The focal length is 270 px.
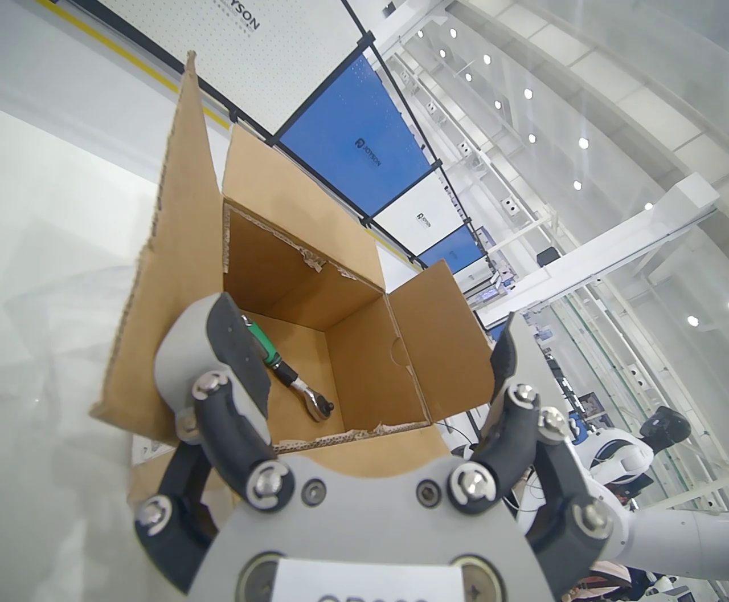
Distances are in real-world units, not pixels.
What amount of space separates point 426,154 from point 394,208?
0.74m

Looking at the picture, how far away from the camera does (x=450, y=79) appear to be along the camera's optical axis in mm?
6493

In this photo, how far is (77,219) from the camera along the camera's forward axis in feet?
0.93

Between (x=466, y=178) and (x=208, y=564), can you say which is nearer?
(x=208, y=564)

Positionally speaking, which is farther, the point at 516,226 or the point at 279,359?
the point at 516,226

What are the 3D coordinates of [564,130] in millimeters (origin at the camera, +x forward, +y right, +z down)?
(5378, 4006, -3541)

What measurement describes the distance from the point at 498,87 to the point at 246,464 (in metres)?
8.27

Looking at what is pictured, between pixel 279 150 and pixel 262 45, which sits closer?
pixel 262 45

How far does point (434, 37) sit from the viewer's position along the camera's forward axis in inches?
245.42

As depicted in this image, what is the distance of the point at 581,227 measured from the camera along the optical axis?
558.6 centimetres

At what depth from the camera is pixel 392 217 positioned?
3523mm

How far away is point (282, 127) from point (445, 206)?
2236 mm

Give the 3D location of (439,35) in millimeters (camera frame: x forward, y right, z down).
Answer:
(6193, 1653, -6419)

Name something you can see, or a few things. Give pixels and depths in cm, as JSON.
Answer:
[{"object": "high white roof", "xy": [627, 67], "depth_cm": 401.1}, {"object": "green-handled ratchet wrench", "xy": [296, 380], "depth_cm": 40.4}, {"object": "open cardboard box", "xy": [365, 365], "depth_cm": 47.3}]

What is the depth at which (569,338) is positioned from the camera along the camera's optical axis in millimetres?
6355

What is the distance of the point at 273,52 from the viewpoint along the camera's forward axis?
5.678 feet

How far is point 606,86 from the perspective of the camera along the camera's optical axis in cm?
429.9

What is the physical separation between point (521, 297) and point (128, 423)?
6.58 metres
